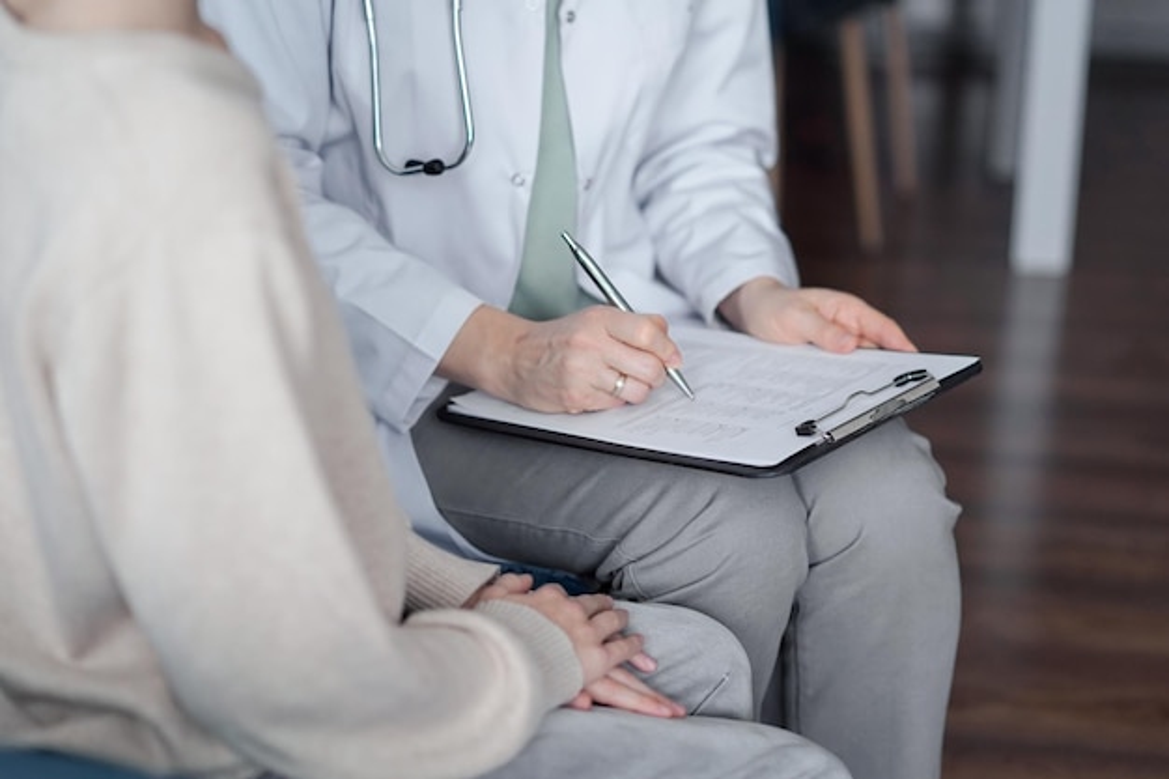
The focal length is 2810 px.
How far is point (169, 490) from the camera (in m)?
1.33
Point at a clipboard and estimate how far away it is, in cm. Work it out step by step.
Pixel: (742, 406)
Edge pixels: (447, 421), (981, 368)
Apparent size = √((981 − 447)² + (421 − 368)²) = 537 px
Actual size ≈ 33.5 cm
Depth = focal length × actual size / apparent size = 2810 × 33.5 / 537 = 175.3 cm
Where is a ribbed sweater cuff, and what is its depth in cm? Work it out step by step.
Pixel: (542, 647)
Edge pixels: (501, 600), (577, 692)
Apparent size = √((577 − 501)² + (692 − 600)²) = 119 px
Actual size ≈ 6.5 cm
Depth = focal length × actual size / apparent size = 2810 × 6.5 / 119 = 153.5 cm
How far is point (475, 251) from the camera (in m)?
1.91
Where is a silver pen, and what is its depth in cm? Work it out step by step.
Pixel: (617, 299)
Edge pixels: (563, 232), (693, 398)
Apparent size = √((693 − 563)² + (398 − 232)²) = 211 px
Actual size ≈ 13.7 cm
Depth = focal length × actual size / apparent size = 2810 × 13.7 / 211 = 182.5 cm
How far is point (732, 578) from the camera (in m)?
1.75
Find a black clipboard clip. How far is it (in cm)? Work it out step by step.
Pixel: (876, 411)
Edge pixels: (800, 436), (936, 380)
Apparent size = √((936 − 800)² + (436 − 380)²) = 147 px
Actual size ≈ 9.2 cm
Depth = focal length × actual size / apparent size = 2810 × 9.2 / 147 = 175.9 cm
